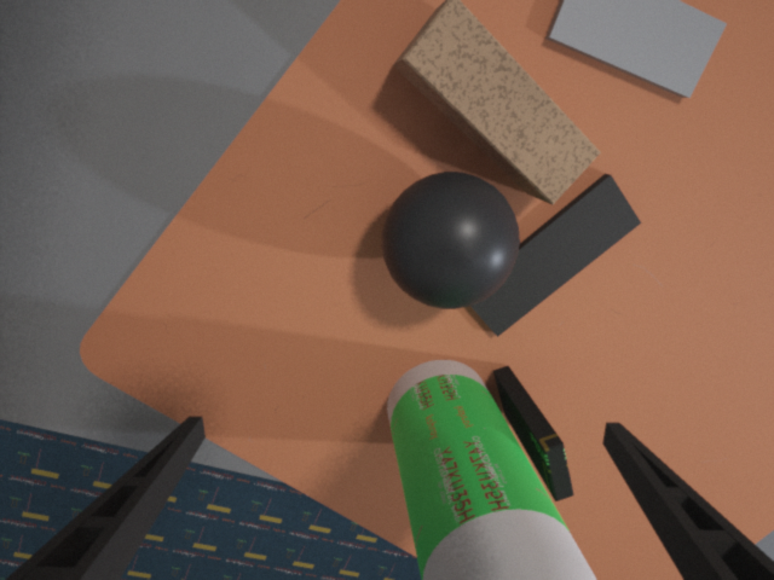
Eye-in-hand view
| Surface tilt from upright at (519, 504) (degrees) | 1 |
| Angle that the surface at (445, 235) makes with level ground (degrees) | 25 |
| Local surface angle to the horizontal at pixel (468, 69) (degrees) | 0 |
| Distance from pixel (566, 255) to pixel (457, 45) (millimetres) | 113 |
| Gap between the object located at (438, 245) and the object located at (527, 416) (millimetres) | 60 |
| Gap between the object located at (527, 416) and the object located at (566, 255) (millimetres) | 22 |
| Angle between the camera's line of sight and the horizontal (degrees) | 68 |
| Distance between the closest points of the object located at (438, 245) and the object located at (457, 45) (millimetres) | 11 |
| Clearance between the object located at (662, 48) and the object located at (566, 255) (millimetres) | 42 |
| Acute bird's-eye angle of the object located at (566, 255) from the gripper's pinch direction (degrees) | 40 |
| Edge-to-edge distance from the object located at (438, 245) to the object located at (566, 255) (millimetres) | 14 |
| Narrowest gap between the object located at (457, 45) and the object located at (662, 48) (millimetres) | 23 |
